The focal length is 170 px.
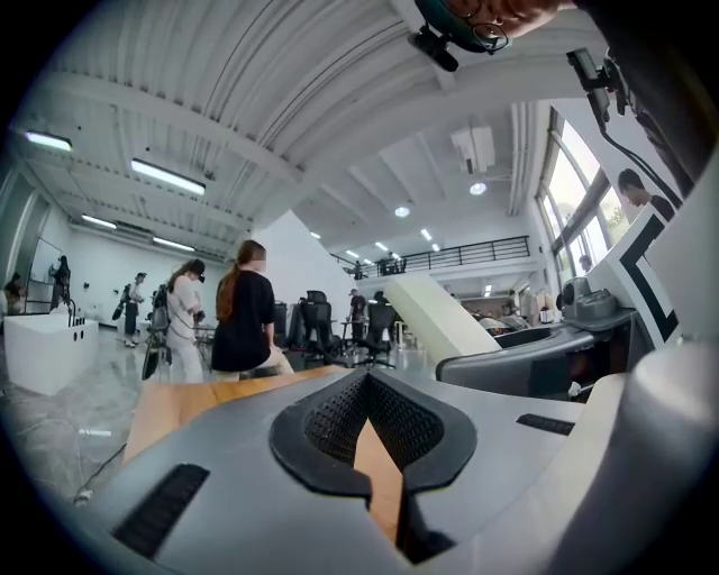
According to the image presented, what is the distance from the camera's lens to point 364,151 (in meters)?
1.444

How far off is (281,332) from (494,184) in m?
7.789

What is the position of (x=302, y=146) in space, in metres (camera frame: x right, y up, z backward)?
(-0.723, 1.647, -1.605)

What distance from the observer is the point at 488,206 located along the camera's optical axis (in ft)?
18.029

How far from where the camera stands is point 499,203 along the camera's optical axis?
5188mm

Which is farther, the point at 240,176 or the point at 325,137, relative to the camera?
the point at 240,176

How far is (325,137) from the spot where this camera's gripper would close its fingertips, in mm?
2261

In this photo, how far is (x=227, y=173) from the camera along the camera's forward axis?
5.985 ft

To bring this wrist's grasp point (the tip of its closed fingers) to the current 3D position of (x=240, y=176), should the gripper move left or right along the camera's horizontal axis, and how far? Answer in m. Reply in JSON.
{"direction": "left", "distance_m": 1.842}

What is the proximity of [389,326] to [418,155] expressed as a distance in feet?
17.269

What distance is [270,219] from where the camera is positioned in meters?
2.676

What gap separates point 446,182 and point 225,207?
6630mm

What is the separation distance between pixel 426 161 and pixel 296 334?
20.575ft

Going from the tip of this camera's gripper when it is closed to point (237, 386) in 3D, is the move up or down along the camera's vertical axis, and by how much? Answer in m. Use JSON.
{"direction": "down", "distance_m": 0.367}

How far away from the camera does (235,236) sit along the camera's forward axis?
3.786 meters

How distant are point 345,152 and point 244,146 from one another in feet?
3.839

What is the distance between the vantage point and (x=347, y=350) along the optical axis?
3.398 meters

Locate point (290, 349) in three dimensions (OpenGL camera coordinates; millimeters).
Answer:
(-1547, -1351, -3276)

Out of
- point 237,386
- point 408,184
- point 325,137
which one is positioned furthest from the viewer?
point 408,184

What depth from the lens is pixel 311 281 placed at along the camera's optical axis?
14.717ft

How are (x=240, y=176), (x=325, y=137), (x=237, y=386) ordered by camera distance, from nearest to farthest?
(x=237, y=386) < (x=325, y=137) < (x=240, y=176)

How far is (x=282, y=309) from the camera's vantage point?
10.441 feet

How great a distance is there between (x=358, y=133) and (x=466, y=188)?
587.7 cm

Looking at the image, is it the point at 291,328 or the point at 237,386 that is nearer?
the point at 237,386

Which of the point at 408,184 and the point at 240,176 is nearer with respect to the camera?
the point at 240,176

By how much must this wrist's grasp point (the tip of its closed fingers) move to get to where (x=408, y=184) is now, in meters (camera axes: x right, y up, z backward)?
(1.677, 3.910, -5.685)

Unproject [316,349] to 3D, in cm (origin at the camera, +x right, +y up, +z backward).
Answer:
(-64.4, -86.6, -215.8)
